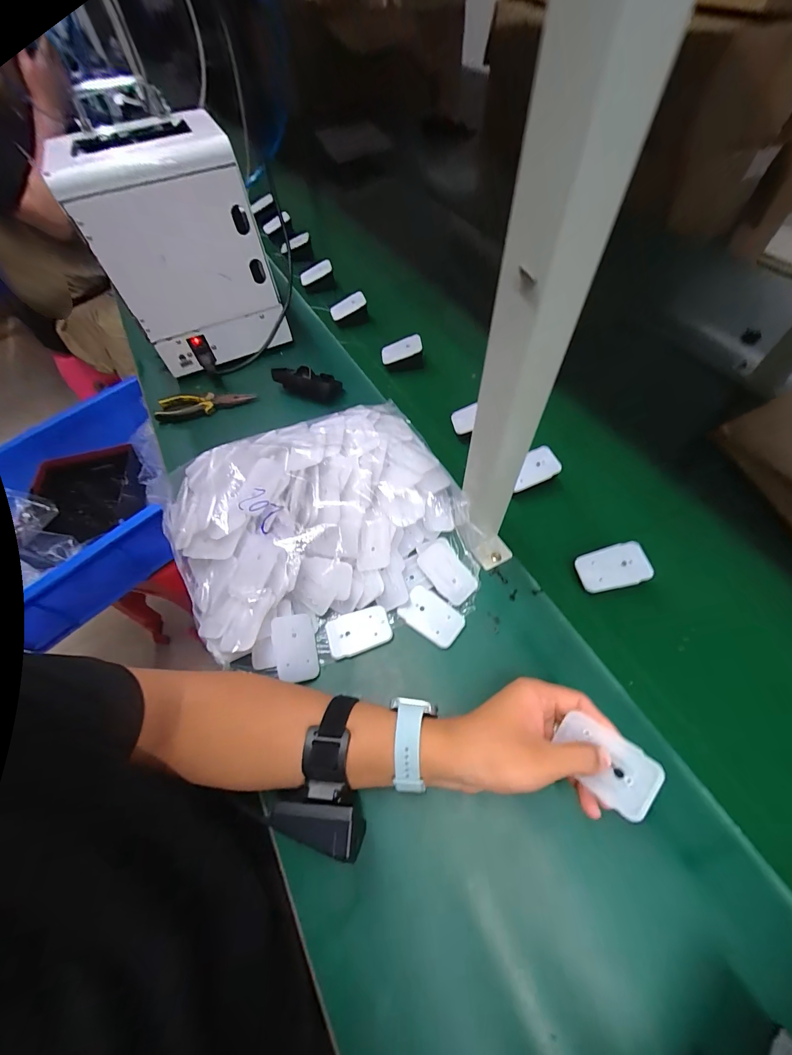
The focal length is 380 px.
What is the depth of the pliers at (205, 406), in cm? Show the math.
Opposite edges: (154, 416), (255, 396)
Actual size parallel to the image plane ~ 17.0 cm
Size in the image = sqrt((255 - 154)**2 + (416 - 396)**2) = 103 px
Depth = focal length * actual size / size in the image = 380 * 17.0 / 103 = 62.7 cm
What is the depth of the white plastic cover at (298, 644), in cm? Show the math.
Opposite edges: (290, 614), (300, 683)
Actual size parallel to the image plane ~ 7.4 cm
Size in the image = sqrt((300 - 290)**2 + (683 - 614)**2) = 70 px
Depth = focal length * actual size / size in the image = 380 * 7.4 / 70 = 40.2 cm
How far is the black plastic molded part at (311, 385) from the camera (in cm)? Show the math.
Opposite edges: (271, 371), (341, 396)
Actual size parallel to the image plane ~ 12.1 cm
Size in the image = sqrt((341 - 271)**2 + (396 - 371)**2) = 74 px
Depth = focal length * actual size / size in the image = 380 * 12.1 / 74 = 62.1 cm
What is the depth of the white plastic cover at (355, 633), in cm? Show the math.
Opposite edges: (327, 642), (390, 624)
Actual size parallel to the image plane ~ 7.1 cm
Size in the image = sqrt((390 - 327)**2 + (642 - 624)**2) = 66 px
Depth = focal length * actual size / size in the image = 380 * 7.1 / 66 = 40.9 cm
